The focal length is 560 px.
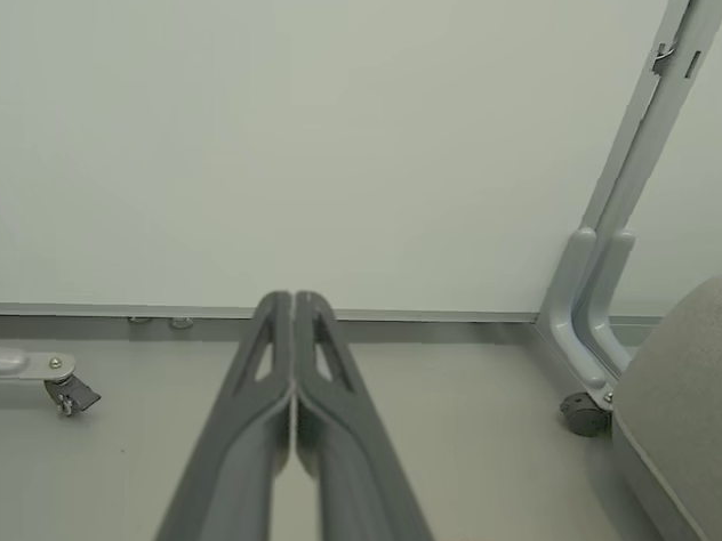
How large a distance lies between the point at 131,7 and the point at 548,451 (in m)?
0.77

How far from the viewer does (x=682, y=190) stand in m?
0.90

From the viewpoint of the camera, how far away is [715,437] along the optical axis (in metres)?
0.58

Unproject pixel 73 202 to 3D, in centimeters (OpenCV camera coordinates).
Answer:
(-36.4, -8.8, 67.2)

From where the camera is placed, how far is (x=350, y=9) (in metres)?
0.65

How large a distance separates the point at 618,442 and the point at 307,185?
498 millimetres

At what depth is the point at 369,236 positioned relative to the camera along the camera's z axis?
810 millimetres

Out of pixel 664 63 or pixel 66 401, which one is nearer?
pixel 66 401

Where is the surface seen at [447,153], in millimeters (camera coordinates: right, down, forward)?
(113, -156, 773)

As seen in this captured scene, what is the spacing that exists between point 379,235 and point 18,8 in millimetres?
524

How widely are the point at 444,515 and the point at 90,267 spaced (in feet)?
1.82

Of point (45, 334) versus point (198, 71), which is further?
point (45, 334)

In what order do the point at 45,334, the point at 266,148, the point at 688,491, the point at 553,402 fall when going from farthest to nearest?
the point at 553,402 > the point at 45,334 > the point at 266,148 > the point at 688,491

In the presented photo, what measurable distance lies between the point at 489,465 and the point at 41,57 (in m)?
0.74

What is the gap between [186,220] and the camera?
726mm

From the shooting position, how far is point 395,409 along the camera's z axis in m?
0.81

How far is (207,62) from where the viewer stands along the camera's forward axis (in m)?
0.63

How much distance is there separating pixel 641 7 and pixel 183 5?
0.55 meters

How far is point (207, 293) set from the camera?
794 mm

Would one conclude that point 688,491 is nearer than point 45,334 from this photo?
Yes

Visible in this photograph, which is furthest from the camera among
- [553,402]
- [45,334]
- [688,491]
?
[553,402]

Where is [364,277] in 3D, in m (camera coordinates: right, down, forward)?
(0.006, 0.011, 0.846)

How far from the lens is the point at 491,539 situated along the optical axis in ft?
2.18
